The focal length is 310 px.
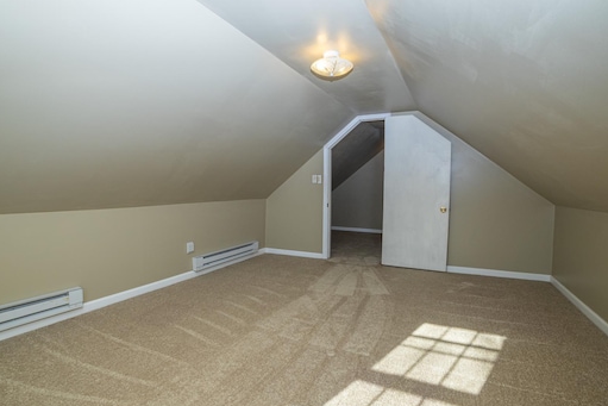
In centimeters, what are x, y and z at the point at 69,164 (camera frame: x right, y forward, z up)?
(-168, 218, 27)

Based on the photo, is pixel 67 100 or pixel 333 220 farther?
pixel 333 220

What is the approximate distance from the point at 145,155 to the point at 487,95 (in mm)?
2537

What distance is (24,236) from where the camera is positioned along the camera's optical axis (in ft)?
7.60

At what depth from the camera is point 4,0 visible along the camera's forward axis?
1265 mm

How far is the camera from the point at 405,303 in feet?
10.1

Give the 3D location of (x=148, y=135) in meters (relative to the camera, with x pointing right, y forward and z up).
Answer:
(-1.22, 2.42, 0.52)

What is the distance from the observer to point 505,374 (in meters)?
1.92

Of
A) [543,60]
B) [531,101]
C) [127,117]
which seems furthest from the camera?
[127,117]

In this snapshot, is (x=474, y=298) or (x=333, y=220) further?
(x=333, y=220)

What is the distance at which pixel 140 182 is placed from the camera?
285 centimetres

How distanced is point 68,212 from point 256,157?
2.00 m

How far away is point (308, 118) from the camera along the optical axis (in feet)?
12.4

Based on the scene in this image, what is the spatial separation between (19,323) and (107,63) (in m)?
2.01

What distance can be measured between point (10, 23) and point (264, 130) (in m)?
2.25

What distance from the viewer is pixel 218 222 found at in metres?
4.22

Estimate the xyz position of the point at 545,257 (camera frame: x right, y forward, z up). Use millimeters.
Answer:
(2867, 3859, -664)

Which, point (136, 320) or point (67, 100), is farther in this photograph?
point (136, 320)

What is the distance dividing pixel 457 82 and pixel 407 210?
7.87ft

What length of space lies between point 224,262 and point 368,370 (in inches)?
110

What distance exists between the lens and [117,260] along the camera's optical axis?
2.95 metres

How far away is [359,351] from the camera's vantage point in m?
2.14

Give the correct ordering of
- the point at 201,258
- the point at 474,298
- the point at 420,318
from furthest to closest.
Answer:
the point at 201,258 > the point at 474,298 > the point at 420,318
